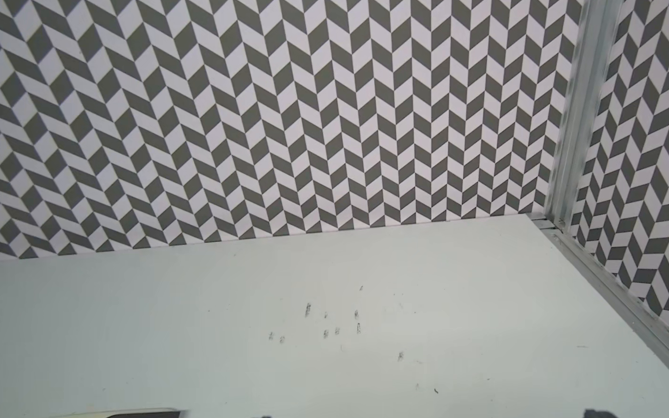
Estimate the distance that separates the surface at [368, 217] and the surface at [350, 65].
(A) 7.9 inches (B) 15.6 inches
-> A
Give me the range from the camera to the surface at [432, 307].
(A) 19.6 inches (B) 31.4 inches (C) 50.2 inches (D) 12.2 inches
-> D
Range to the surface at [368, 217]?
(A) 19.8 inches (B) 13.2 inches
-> A
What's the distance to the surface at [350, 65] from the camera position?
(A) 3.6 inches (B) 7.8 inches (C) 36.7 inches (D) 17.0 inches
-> D
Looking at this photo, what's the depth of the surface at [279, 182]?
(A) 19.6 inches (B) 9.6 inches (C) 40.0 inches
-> A
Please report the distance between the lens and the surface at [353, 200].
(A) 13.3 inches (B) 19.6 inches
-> B
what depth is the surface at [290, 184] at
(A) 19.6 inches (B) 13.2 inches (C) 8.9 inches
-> A
